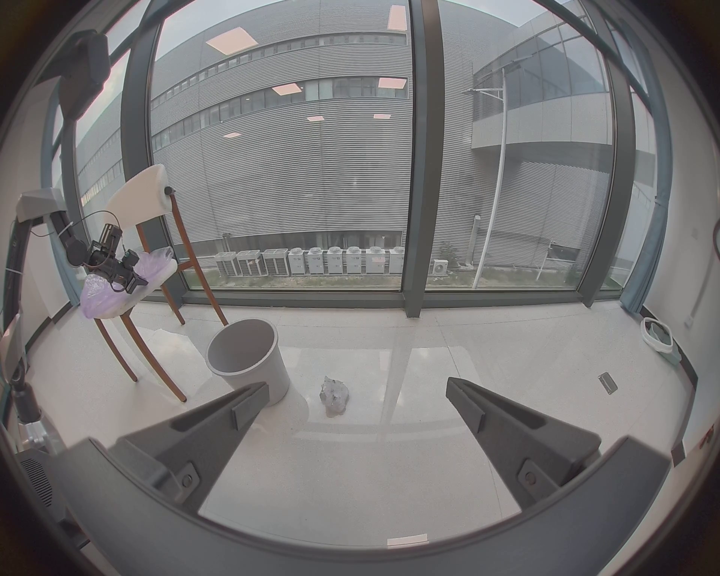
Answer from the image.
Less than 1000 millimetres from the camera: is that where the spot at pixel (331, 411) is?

yes

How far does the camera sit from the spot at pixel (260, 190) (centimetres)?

79.4 centimetres

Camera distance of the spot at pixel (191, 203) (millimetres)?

803 millimetres

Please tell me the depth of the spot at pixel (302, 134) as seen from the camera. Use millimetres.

668 millimetres

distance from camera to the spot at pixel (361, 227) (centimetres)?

88.4 centimetres

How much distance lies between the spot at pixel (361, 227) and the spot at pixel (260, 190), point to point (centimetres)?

51.2 centimetres

